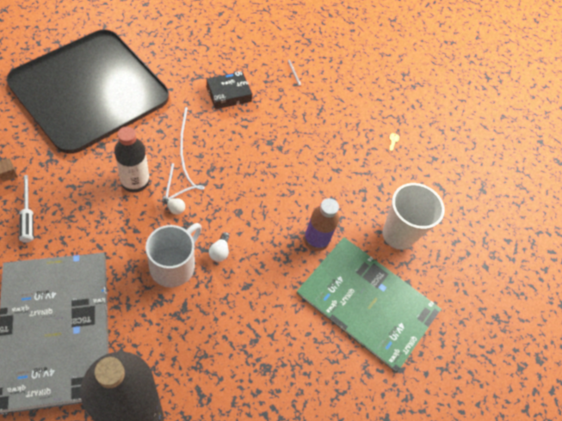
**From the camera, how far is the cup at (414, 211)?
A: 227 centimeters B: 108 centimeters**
B

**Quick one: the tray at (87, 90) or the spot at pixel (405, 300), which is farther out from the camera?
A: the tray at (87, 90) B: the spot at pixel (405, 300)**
A

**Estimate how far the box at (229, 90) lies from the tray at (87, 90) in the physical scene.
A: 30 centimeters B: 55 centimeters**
A

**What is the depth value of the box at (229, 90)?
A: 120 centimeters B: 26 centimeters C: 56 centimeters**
A

